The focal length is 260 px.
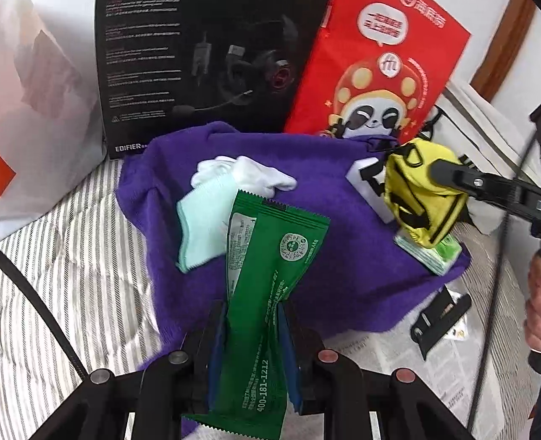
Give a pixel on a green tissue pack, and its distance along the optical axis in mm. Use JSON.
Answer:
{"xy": [438, 253], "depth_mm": 236}

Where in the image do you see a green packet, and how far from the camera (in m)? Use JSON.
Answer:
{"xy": [267, 311], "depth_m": 0.116}

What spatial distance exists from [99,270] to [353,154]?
318 millimetres

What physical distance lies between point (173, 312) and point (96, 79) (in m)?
0.221

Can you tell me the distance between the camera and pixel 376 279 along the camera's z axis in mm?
238

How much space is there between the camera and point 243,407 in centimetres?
9.2

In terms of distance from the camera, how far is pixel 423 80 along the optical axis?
0.277 metres

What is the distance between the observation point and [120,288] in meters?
0.175

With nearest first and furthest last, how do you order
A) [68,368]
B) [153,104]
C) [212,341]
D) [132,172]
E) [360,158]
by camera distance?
[212,341], [68,368], [153,104], [132,172], [360,158]

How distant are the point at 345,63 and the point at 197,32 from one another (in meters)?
0.158

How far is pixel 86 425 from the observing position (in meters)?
0.036

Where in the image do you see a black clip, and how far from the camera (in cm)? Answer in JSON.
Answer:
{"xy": [440, 320], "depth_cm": 23.0}

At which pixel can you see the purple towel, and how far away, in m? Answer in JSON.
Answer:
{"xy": [339, 269], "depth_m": 0.234}

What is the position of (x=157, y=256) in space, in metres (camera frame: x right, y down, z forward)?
(-0.077, 0.024, 0.163)

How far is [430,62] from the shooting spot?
0.831 ft

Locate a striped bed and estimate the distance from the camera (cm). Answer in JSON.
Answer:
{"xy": [58, 286], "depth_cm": 15.6}

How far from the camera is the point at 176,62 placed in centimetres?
19.2

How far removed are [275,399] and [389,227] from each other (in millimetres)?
251

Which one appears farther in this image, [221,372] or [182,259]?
[182,259]

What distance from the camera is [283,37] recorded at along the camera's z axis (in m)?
0.205

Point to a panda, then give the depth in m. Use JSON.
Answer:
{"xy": [376, 63], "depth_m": 0.247}

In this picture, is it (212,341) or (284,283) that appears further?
(284,283)

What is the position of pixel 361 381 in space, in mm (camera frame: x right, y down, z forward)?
(28, 47, 63)
